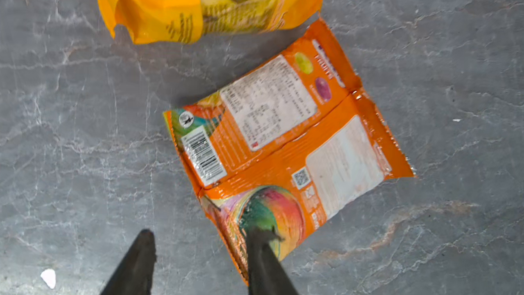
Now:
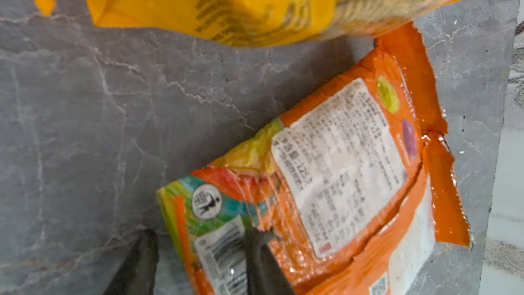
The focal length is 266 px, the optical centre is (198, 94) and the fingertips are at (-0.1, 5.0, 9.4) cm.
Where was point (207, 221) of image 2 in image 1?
[187, 128]
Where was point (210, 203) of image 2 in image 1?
[188, 119]
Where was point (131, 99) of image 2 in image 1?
[152, 74]
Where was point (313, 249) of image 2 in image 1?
[247, 145]
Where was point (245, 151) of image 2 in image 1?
[209, 96]
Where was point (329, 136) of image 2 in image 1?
[255, 86]
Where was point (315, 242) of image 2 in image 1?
[248, 141]
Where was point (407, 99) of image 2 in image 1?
[321, 65]
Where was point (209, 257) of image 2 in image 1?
[188, 146]
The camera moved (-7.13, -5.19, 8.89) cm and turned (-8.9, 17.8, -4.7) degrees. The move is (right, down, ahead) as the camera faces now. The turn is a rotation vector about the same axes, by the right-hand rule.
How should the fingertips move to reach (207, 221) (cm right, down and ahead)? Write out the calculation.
Same point in image 1: (187, 128)
Lens distortion: small
Without the rotation = (187, 128) rotated by (8.9, -17.8, 4.7) degrees = (99, 82)
Shift in y = 82 - 221 = -139 px
Pixels from centre = 82 - 94 = -12 px
Depth = (focal length × move down - pixels from centre × move ahead) / shift = (266 × (-5.19) - (-12) × 8.89) / (-139) = (-1380.54 - (-106.68)) / (-139) = -1273.86 / (-139) = 9.2 cm
Right of the camera ≈ 0.3 cm
Down from the camera ≈ 4.1 cm
Offset = (right, down, depth) - fingertips = (0.3, 4.1, 9.2) - (-0.1, 5.0, 9.4) = (0.4, -0.9, -0.2) cm
Between the fingers? yes
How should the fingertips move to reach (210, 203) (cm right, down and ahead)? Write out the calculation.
Same point in image 1: (188, 119)
Lens distortion: small
Without the rotation = (188, 119) rotated by (8.9, -17.8, 4.7) degrees = (101, 73)
Shift in y = 73 - 203 = -130 px
Pixels from centre = 73 - 94 = -21 px
Depth = (focal length × move down - pixels from centre × move ahead) / shift = (266 × (-5.19) - (-21) × 8.89) / (-130) = (-1380.54 - (-186.69)) / (-130) = -1193.85 / (-130) = 9.2 cm
Right of the camera ≈ 0.4 cm
Down from the camera ≈ 3.5 cm
Offset = (right, down, depth) - fingertips = (0.4, 3.5, 9.2) - (-0.1, 5.0, 9.4) = (0.5, -1.5, -0.2) cm
Between the fingers? maybe
